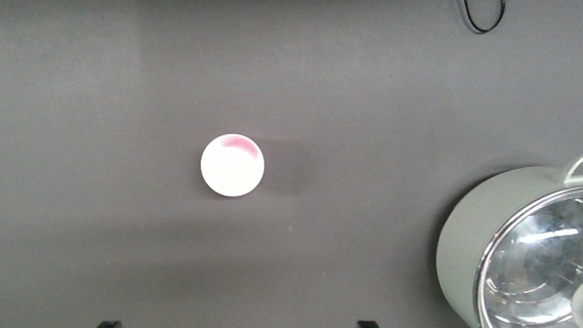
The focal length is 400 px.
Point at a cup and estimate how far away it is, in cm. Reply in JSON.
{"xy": [231, 166], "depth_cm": 55.6}
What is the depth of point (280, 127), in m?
0.55
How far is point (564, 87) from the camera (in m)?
0.53
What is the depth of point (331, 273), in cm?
58.9
